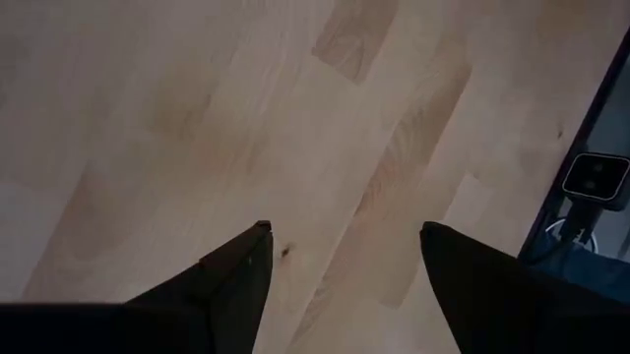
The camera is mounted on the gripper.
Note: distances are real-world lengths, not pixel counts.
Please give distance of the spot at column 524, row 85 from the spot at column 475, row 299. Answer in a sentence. That's roughly 288 mm.
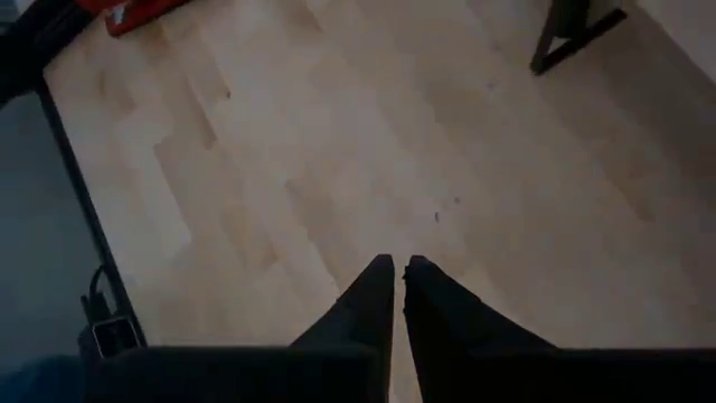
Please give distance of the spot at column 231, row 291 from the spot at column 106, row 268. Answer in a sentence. That's roughly 189 mm.
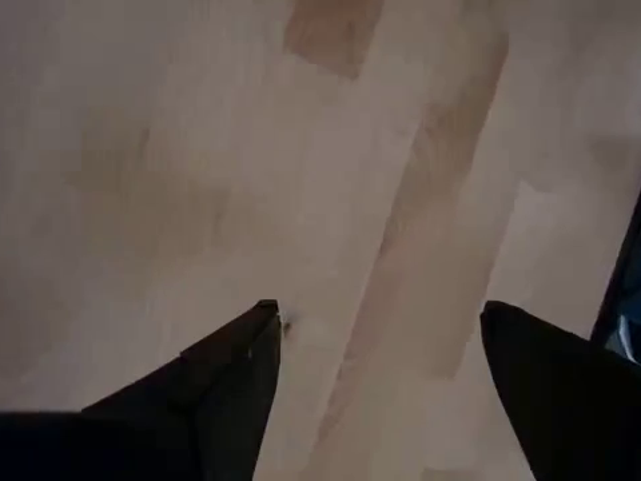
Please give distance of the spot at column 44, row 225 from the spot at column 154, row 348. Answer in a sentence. That's roughly 73 mm.
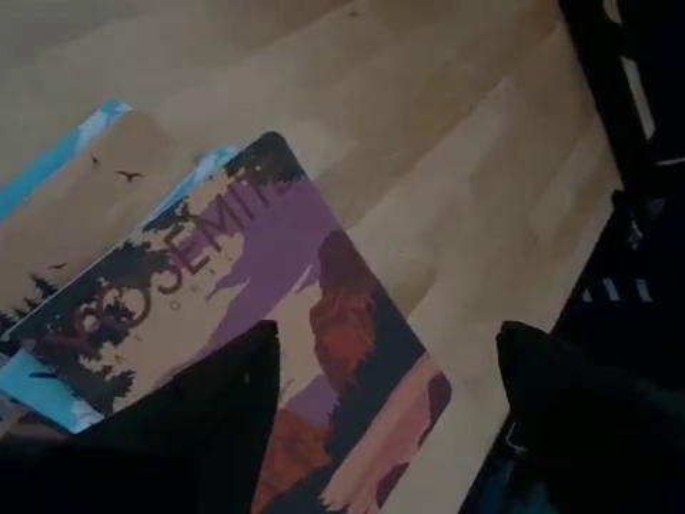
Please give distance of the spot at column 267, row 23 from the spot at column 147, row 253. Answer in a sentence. That's roughly 177 mm.
